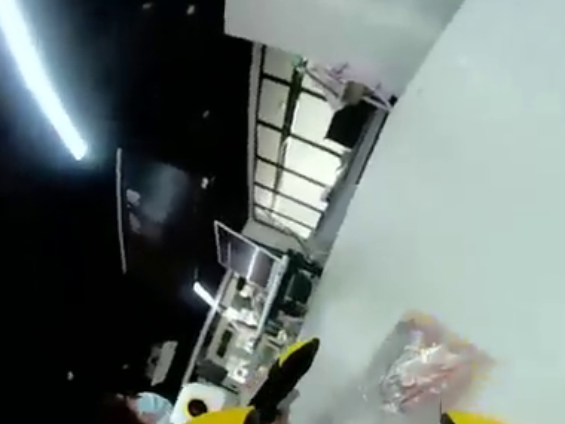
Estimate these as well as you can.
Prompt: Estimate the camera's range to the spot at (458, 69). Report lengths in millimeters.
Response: 431 mm

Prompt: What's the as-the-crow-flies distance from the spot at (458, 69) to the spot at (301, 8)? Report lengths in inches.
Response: 97.8 in

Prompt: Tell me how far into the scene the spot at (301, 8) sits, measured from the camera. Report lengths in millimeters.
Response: 2356 mm

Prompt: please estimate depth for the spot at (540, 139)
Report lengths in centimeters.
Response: 14.9 cm

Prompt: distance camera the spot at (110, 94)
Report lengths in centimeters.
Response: 229.8 cm

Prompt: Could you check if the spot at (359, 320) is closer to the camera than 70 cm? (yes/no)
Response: yes

